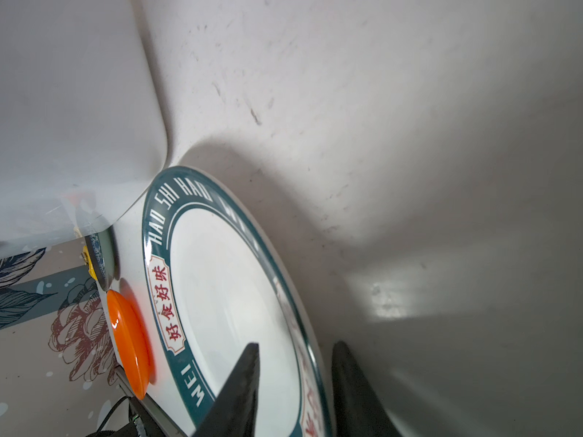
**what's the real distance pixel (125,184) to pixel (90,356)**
74.0 cm.

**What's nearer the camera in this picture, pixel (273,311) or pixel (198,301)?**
Pixel (273,311).

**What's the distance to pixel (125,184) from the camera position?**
15.6 cm.

